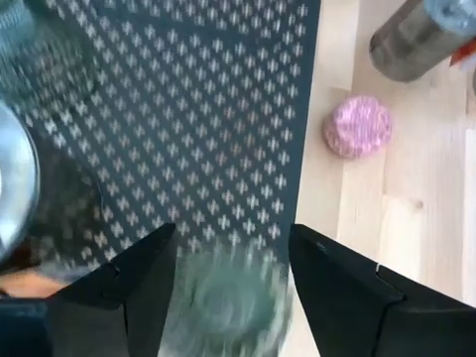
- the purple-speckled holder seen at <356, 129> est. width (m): 0.066
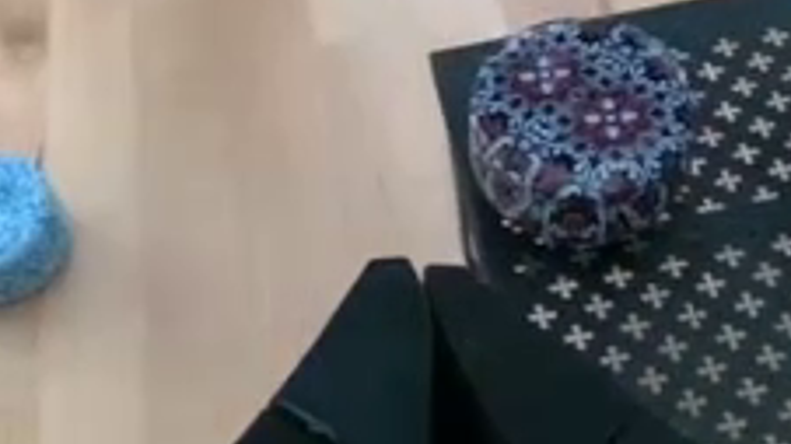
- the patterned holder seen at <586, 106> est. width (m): 0.062
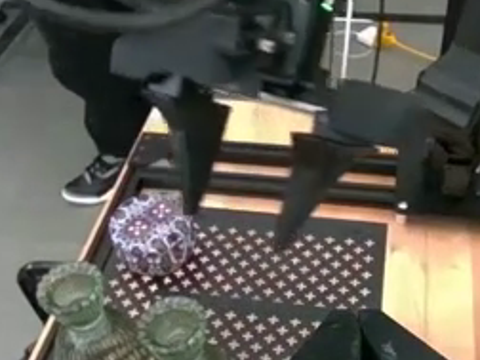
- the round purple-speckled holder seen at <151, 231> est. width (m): 0.062
